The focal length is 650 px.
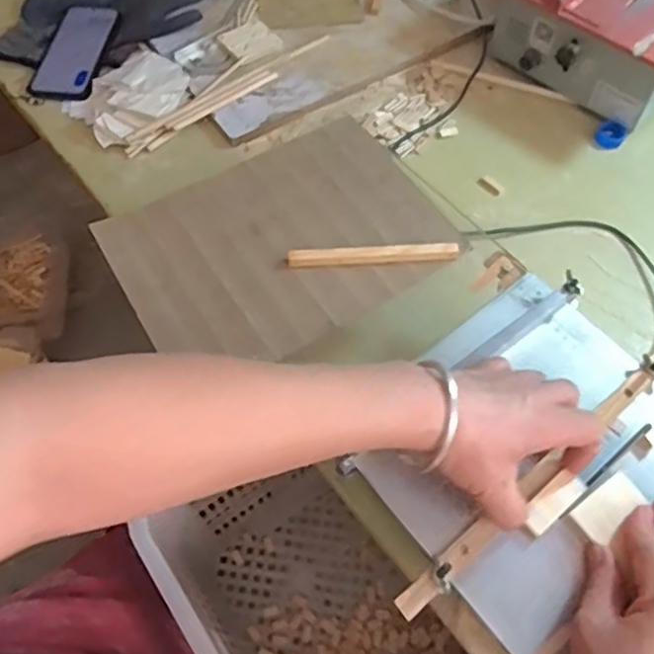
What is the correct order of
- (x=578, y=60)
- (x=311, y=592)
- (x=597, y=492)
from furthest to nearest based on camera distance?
1. (x=311, y=592)
2. (x=578, y=60)
3. (x=597, y=492)

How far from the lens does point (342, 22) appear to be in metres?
0.838

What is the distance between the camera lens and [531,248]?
2.227 feet

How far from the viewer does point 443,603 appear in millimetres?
525

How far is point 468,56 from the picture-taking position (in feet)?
2.668

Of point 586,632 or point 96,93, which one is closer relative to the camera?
point 586,632

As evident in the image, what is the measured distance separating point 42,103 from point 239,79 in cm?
24.2

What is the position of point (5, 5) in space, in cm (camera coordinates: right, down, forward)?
(-42.3, -42.4, 84.2)

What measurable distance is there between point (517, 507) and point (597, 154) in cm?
49.8

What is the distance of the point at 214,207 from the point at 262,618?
573 mm

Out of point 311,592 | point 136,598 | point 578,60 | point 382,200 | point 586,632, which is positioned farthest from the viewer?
point 311,592

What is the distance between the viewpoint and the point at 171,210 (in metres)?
0.578

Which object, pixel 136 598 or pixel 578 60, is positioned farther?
pixel 578 60

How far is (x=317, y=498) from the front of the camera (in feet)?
3.148

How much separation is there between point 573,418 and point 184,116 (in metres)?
0.555

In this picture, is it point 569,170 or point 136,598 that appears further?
point 569,170

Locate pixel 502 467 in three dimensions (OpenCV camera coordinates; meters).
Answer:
(0.108, 0.086, 0.403)

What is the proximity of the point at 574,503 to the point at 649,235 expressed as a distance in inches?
14.32

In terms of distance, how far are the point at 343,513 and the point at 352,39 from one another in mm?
652

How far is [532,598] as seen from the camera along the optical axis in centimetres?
43.6

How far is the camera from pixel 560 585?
0.439 meters

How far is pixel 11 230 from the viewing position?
4.675 ft

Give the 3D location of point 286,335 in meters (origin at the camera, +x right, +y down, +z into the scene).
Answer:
(-0.032, 0.006, 0.526)
